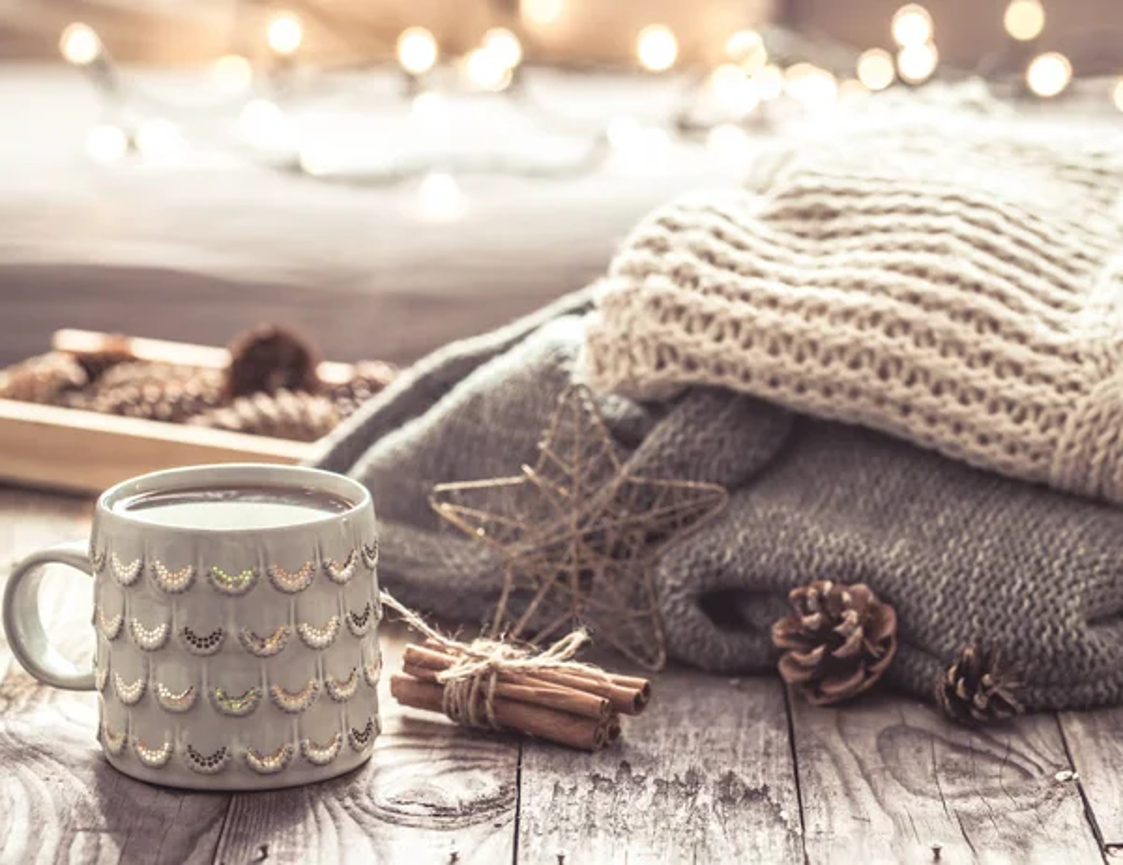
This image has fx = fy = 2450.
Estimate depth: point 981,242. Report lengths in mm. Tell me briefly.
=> Along the camera's viewing axis, point 981,242 is 865 mm out.
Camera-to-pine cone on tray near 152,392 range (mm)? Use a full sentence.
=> From the look of it, the pine cone on tray near 152,392 is 1135 mm from the camera.
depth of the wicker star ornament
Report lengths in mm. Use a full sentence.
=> The camera depth at the wicker star ornament is 876 mm.
